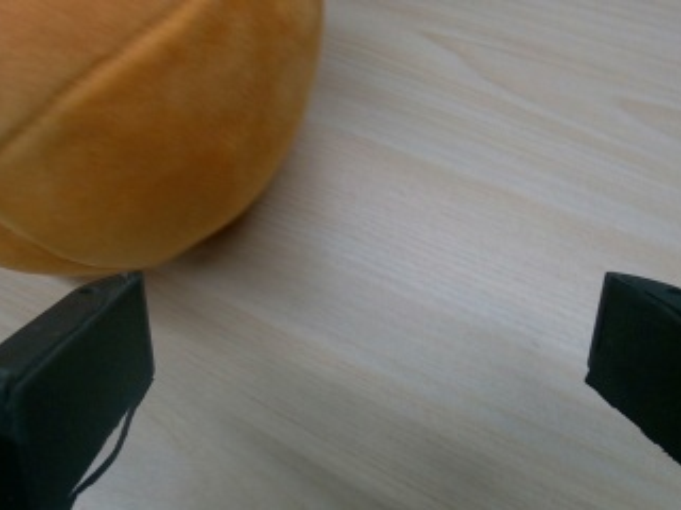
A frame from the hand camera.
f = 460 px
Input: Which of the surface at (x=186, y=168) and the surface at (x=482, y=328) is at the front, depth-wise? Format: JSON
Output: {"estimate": "surface at (x=186, y=168)"}
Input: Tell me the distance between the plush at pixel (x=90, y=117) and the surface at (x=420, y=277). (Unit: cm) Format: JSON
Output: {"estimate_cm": 10.3}
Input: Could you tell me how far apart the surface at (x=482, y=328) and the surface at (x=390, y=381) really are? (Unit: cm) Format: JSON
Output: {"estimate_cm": 3.4}
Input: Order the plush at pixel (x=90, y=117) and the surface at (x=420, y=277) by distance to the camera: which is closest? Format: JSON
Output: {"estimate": "plush at pixel (x=90, y=117)"}
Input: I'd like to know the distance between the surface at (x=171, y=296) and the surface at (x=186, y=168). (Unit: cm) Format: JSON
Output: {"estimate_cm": 5.5}
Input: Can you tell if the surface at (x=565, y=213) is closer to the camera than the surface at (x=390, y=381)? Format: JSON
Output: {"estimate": false}
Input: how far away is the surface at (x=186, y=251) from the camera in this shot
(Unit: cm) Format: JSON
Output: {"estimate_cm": 15.2}
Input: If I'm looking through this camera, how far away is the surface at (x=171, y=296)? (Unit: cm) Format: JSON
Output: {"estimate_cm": 14.4}
